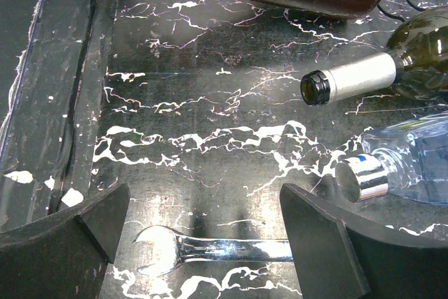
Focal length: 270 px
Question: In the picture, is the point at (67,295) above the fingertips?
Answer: no

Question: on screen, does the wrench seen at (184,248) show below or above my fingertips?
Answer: below

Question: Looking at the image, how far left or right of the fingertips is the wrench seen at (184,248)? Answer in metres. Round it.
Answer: left by 0.02 metres

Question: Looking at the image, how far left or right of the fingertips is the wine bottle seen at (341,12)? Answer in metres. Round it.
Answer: right by 0.14 metres

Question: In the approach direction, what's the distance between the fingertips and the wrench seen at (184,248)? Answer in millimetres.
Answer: about 12 millimetres

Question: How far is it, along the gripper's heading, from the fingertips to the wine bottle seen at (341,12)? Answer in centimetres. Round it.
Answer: about 19 centimetres

